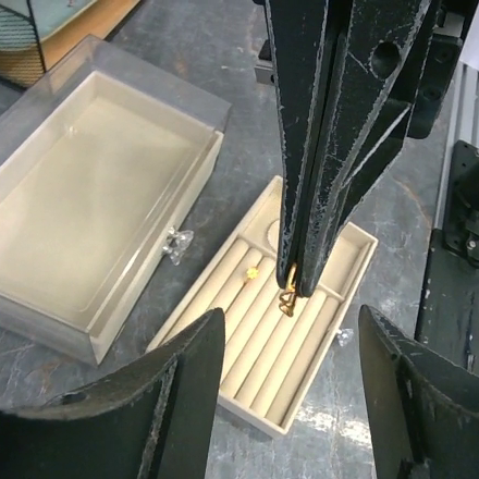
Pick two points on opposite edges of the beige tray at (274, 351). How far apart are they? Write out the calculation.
Real span ≈ 13.4 cm
Opposite edges: (209, 266), (331, 342)
Span in the image = √((331 - 209)² + (342 - 266)²) = 144 px
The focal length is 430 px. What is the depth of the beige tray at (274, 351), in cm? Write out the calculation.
Depth = focal length · real span / span in the image = 430 · 13.4 / 144 = 40.0 cm
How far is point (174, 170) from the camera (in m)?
0.40
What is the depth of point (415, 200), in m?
0.55
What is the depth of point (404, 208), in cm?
54.1
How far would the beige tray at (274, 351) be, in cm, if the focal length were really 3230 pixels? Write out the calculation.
Depth = focal length · real span / span in the image = 3230 · 13.4 / 144 = 300.6 cm
